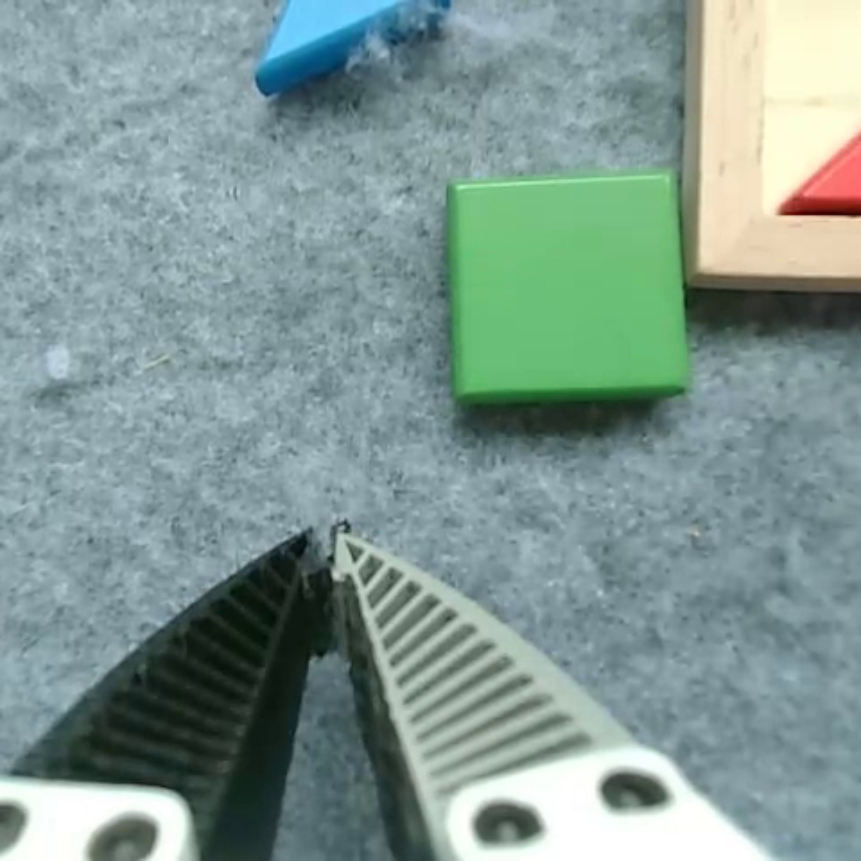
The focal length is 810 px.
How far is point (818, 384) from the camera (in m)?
0.130
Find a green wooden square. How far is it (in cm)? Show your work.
Position in the image: (569, 284)
Endpoints: (451, 295), (683, 282)
Size in pixels = sqrt((683 - 451)^2 + (295 - 282)^2) = 232 px
Actual size: about 3.5 cm
Distance = focal length * actual size / size in pixels = 810 * 3.5 / 232 = 12.2 cm
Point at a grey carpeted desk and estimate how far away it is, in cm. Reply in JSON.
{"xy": [33, 359], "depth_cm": 14.0}
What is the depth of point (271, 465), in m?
0.136
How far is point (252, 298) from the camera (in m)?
0.138
